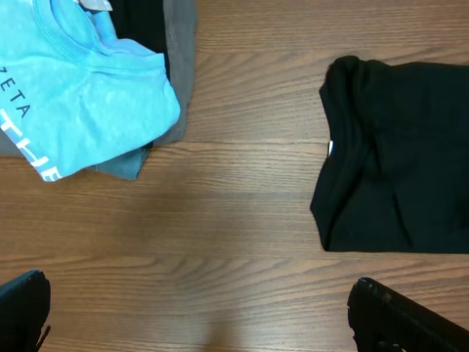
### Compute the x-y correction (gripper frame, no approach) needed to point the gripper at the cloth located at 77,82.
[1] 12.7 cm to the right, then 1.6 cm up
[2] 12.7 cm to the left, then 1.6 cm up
2

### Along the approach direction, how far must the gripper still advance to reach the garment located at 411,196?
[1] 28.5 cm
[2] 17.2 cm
1

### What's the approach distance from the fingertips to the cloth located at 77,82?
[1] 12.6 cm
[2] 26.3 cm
2

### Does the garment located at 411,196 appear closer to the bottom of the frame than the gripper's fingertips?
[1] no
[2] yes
1

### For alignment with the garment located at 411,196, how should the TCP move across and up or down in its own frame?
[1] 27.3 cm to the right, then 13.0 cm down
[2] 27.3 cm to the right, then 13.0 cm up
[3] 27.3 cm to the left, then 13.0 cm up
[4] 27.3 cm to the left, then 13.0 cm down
1

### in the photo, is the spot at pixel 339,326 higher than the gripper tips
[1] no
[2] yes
1

